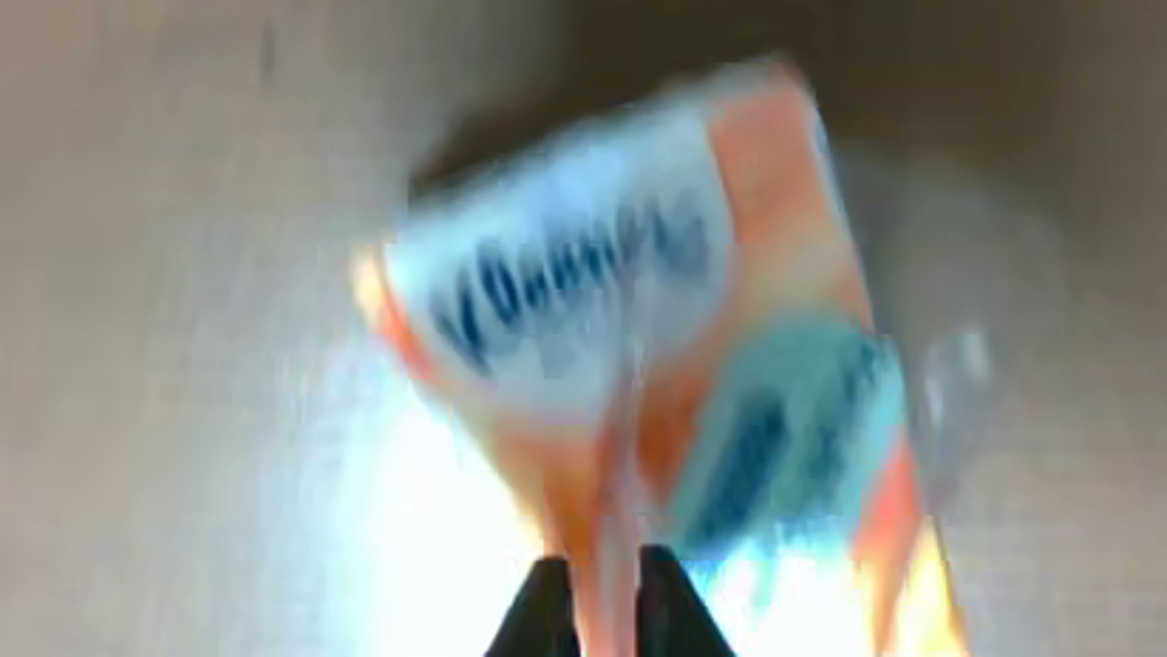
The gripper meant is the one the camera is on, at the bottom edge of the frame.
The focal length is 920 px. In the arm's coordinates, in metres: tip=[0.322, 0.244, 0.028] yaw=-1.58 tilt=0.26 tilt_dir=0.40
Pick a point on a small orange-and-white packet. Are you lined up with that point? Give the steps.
Small orange-and-white packet: at (647, 358)
Going straight down, the gripper lands at: (610, 490)
Gap right in the image ≈ 0.006 m
Gap up in the image ≈ 0.026 m
Image right, in the arm's axes = (cos(yaw), sin(yaw)) = (cos(-1.58), sin(-1.58)) = (-0.009, -1.000)
Image up, in the arm's axes = (-sin(yaw), cos(yaw)) = (1.000, -0.009)
Move = gap right × image right + gap up × image up = 0.006 × (-0.009, -1.000) + 0.026 × (1.000, -0.009) = (0.026, -0.006) m
New position = tip + move = (0.322, 0.244) + (0.026, -0.006) = (0.348, 0.238) m
Length of the move = √(0.026² + (-0.006)²) = 0.027 m
Lined up (within 0.02 m)? 0.027 ≥ 0.02, so no
